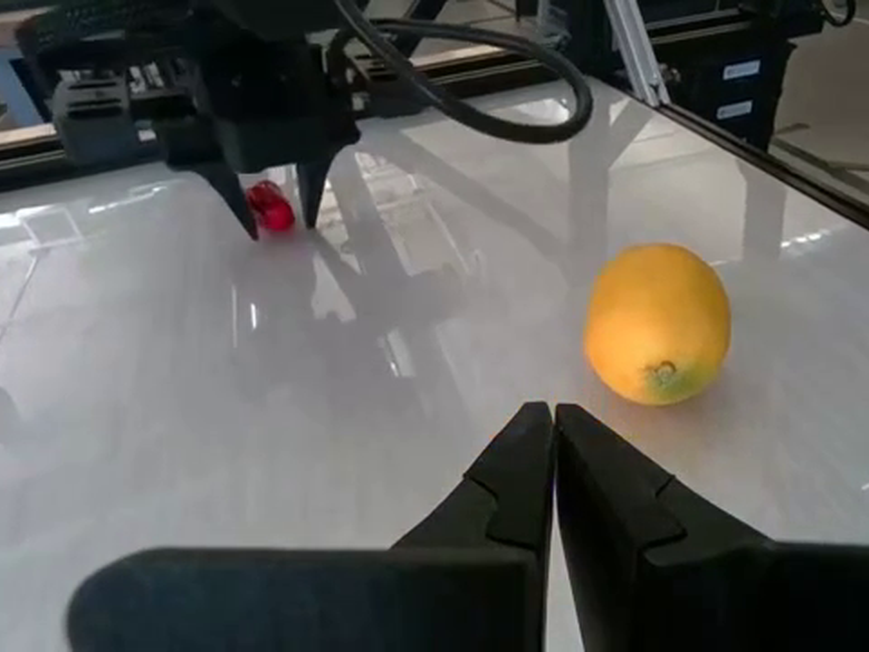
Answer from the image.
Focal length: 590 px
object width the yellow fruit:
2 inches
